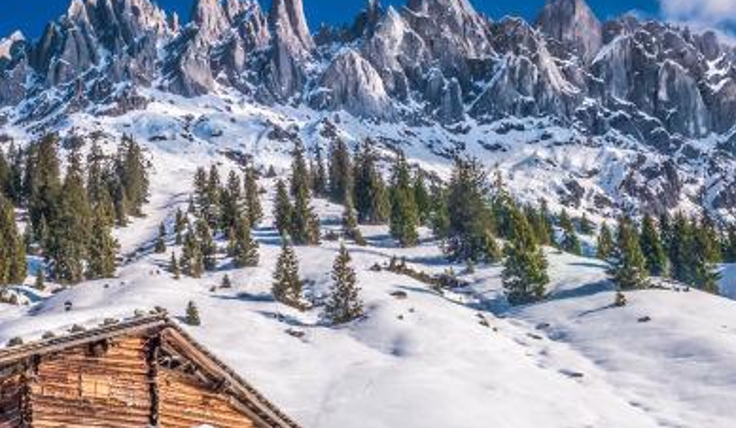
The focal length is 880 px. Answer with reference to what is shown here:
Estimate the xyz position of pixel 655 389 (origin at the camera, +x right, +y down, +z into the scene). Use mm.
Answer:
(20122, 12305, 61536)

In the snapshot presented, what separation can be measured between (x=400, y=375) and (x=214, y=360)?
32.4 meters

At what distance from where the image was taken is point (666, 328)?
74.8 meters

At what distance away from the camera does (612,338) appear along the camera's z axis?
74310 mm

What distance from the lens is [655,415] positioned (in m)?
55.8

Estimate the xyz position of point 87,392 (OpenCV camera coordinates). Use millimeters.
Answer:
(-7427, 4722, 22632)

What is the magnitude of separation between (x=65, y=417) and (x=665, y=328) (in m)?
62.4

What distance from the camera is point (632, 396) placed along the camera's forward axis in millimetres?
59894

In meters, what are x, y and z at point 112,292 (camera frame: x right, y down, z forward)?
(-23.15, 7.09, 78.18)

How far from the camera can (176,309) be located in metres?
72.2

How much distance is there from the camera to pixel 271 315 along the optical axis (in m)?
75.0

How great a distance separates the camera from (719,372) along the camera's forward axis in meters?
63.9

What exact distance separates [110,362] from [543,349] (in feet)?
173

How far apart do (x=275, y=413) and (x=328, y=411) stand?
932 inches

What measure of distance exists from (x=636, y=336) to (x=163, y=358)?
188ft

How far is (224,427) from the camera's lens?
25.1 meters

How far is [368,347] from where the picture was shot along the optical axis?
6553cm

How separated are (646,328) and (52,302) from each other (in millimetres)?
51498
